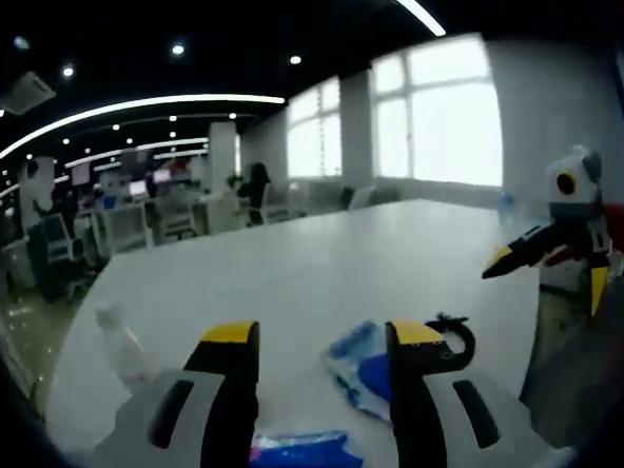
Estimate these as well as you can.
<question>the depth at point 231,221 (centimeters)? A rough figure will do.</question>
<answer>313 centimeters</answer>
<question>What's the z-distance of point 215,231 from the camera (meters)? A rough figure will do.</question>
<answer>2.98 meters</answer>
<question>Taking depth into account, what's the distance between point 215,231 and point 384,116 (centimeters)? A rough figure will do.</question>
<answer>284 centimeters</answer>
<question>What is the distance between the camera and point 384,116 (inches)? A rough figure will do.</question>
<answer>104 inches</answer>
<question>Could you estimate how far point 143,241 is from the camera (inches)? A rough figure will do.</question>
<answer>76 inches</answer>
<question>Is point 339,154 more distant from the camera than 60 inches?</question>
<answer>yes</answer>
